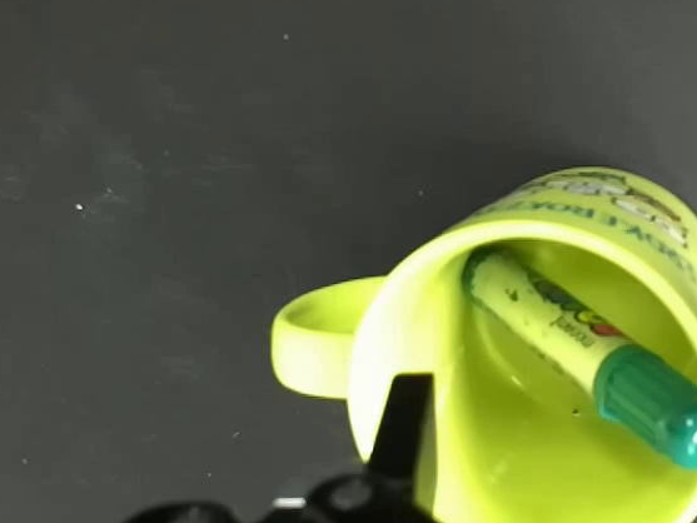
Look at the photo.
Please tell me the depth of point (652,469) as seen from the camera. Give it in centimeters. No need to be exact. 22 cm
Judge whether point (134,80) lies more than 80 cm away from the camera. no
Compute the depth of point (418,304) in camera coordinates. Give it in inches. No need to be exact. 9 in
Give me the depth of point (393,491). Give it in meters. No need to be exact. 0.12 m
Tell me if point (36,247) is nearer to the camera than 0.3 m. no
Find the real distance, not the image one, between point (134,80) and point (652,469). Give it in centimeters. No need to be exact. 22 cm
